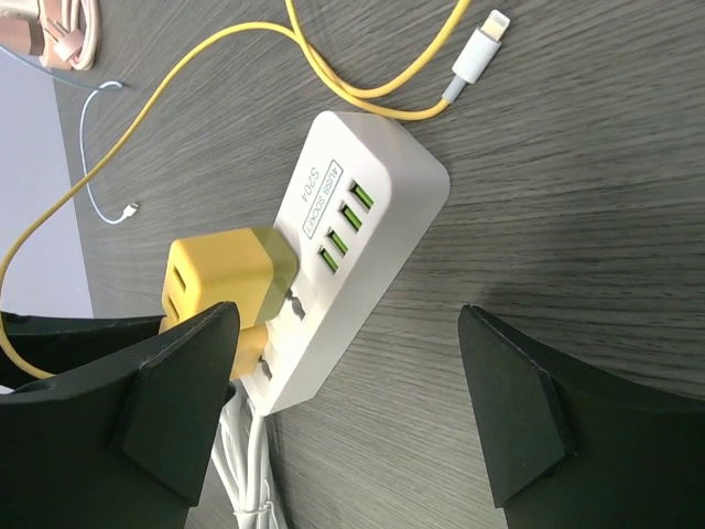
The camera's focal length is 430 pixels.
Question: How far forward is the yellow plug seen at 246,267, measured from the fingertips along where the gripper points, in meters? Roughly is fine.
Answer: 0.02 meters

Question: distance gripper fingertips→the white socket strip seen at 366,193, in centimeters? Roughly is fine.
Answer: 4 centimeters

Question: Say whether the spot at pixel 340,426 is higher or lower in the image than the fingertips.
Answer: lower

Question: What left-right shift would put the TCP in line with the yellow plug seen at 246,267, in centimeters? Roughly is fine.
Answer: 4 centimeters left

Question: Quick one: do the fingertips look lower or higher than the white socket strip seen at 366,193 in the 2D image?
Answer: lower

